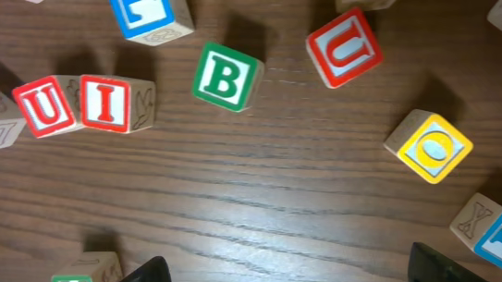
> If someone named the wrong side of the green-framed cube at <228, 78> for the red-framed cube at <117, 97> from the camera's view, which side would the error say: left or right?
right
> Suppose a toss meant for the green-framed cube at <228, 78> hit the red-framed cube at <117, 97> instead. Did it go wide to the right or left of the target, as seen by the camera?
left
